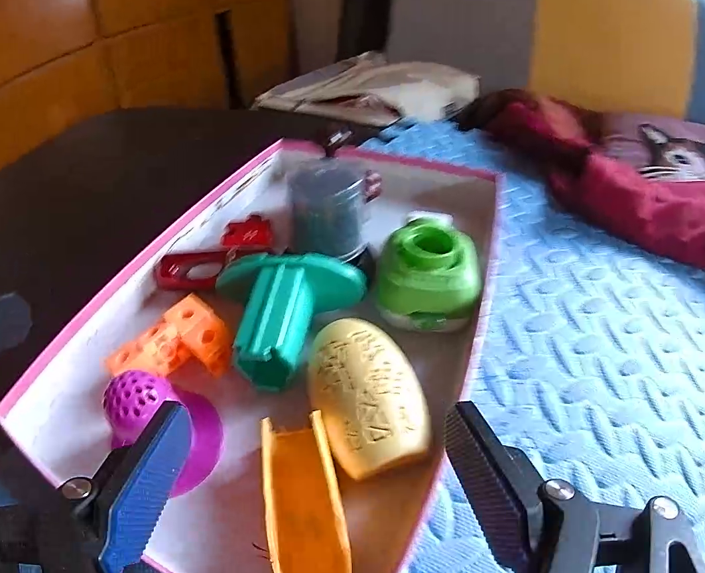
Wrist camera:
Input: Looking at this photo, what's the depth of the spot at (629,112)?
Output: It's roughly 25.8 inches from the lens.
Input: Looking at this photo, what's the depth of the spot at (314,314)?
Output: It's roughly 8.1 inches from the lens.
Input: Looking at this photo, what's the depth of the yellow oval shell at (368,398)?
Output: It's roughly 5.8 inches from the lens.
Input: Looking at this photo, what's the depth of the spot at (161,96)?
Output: It's roughly 36.7 inches from the lens.
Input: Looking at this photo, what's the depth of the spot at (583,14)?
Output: It's roughly 24.7 inches from the lens.
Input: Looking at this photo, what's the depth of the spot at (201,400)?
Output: It's roughly 6.7 inches from the lens.
